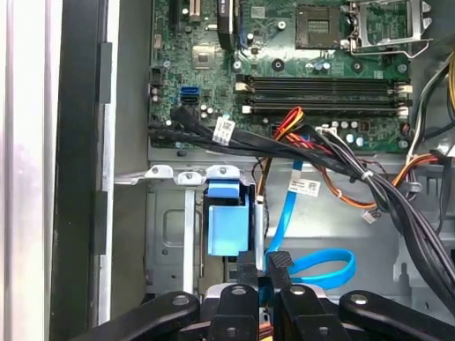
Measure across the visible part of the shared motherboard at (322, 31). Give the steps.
True size ≈ 24.4 cm
Opposite edges: (154, 24), (419, 36)
Size in pixels = √((419 - 154)² + (36 - 24)²) = 265 px
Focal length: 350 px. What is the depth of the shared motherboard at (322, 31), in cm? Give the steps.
Depth = focal length · true size / size in pixels = 350 · 24.4 / 265 = 32.2 cm
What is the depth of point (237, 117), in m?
0.33
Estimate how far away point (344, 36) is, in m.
0.33
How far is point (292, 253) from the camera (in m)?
0.34
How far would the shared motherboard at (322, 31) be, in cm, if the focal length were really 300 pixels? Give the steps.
Depth = focal length · true size / size in pixels = 300 · 24.4 / 265 = 27.6 cm
